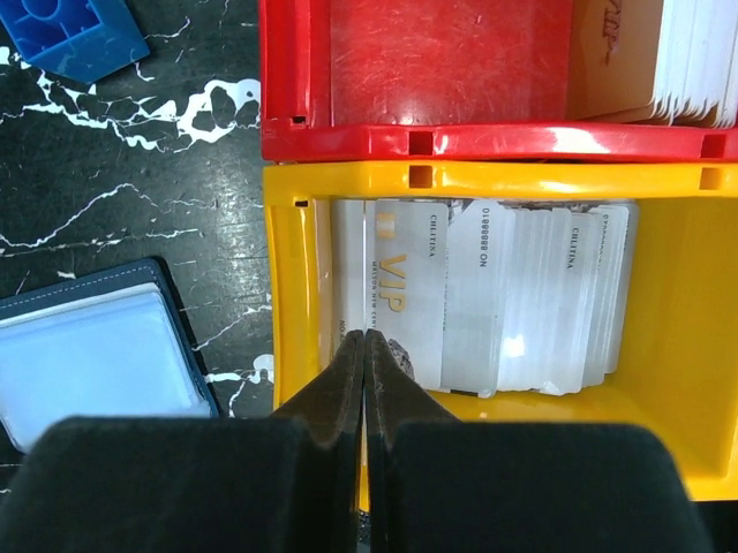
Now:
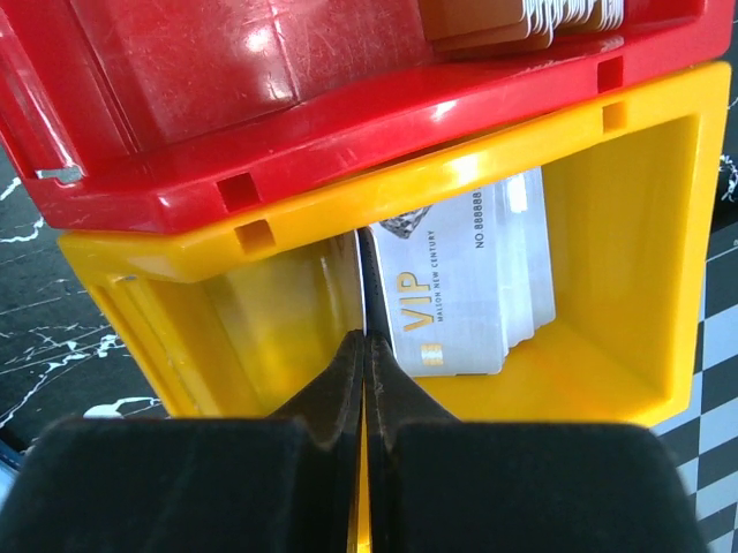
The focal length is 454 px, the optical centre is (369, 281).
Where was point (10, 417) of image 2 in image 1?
[206, 344]
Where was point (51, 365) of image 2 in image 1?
[248, 309]
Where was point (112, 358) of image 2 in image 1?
hidden
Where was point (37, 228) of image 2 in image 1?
hidden
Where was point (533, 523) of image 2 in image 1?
on the gripper
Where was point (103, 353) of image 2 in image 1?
hidden
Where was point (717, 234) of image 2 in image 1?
out of view
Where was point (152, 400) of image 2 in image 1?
hidden
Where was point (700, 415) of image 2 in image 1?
out of view
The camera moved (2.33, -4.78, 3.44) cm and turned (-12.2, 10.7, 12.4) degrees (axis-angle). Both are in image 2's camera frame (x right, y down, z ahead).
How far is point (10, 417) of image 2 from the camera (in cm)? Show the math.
In image 1: (206, 344)
Lens distortion: small
Corrected for the turn = (206, 344) rotated by (12.2, -10.7, -12.4) degrees = (115, 294)
Parallax in y = 294 - 417 = -123 px
Pixels from centre = 294 - 281 = 13 px
Depth = (focal length * move down - pixels from centre * move ahead) / parallax = (454 * (-4.78) - 13 * 3.44) / (-123) = (-2170.12 - 44.72) / (-123) = -2214.84 / (-123) = 18.0 cm
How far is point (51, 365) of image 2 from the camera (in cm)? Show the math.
In image 1: (248, 309)
Lens distortion: small
Corrected for the turn = (248, 309) rotated by (12.2, -10.7, -12.4) degrees = (150, 248)
Parallax in y = 248 - 365 = -117 px
Pixels from centre = 248 - 281 = -33 px
Depth = (focal length * move down - pixels from centre * move ahead) / parallax = (454 * (-4.78) - (-33) * 3.44) / (-117) = (-2170.12 - (-113.52)) / (-117) = -2056.6 / (-117) = 17.6 cm
